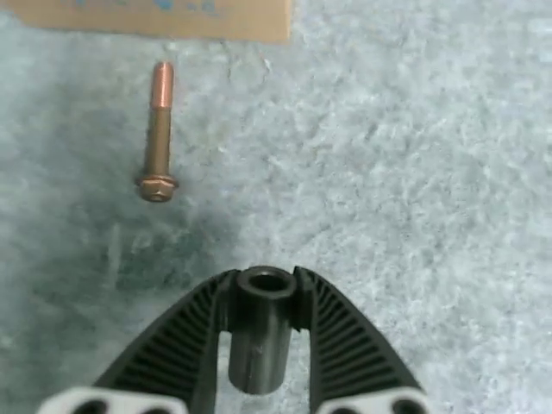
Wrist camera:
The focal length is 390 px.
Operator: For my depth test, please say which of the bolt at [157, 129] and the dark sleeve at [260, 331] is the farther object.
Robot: bolt
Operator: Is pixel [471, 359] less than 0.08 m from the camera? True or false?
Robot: false
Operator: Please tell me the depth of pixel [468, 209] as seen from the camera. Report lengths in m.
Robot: 0.188
